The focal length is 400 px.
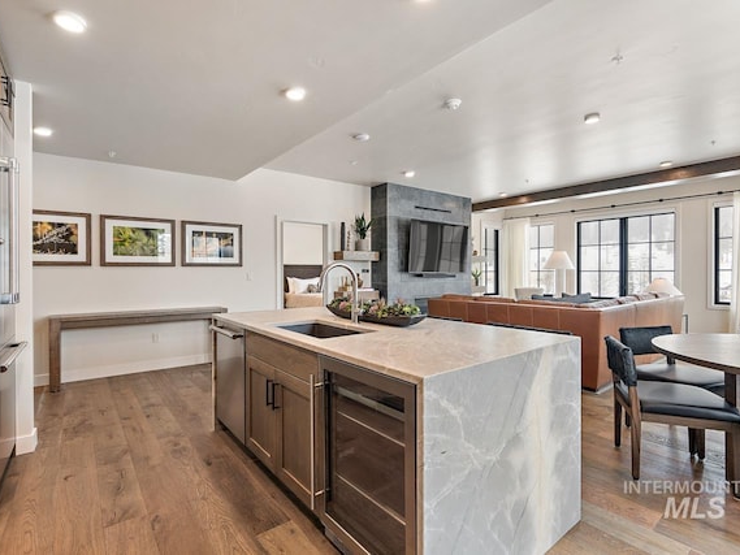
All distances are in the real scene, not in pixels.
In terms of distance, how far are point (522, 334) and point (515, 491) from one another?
760 millimetres

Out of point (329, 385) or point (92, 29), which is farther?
point (92, 29)

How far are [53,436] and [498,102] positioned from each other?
4.52 m

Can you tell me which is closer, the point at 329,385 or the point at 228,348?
the point at 329,385

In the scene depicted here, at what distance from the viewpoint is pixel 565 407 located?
1.83 m

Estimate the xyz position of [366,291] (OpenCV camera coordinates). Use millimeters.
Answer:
(-74, 238, 6556)

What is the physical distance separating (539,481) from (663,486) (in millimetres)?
1114

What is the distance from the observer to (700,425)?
7.01 ft

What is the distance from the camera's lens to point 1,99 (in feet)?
7.12

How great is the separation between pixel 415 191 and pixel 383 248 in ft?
4.23

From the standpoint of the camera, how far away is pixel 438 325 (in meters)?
2.40

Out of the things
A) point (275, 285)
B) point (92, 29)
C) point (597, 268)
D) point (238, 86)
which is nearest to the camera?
point (92, 29)

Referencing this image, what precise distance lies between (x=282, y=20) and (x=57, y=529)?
108 inches

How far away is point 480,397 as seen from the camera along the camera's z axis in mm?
1426

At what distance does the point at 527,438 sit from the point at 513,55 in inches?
99.1

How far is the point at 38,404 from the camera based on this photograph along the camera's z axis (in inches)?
140

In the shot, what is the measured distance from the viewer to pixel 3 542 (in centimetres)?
172

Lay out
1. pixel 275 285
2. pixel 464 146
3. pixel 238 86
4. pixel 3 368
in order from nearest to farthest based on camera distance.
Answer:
pixel 3 368 → pixel 238 86 → pixel 464 146 → pixel 275 285

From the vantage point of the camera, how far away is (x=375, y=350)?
1.64 meters

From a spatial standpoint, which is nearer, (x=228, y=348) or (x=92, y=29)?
(x=92, y=29)

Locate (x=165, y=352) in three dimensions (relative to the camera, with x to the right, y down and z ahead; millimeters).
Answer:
(-2607, 962, 4968)

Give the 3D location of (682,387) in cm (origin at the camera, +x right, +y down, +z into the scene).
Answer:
(191, 68, 249)

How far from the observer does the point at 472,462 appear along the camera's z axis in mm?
1397
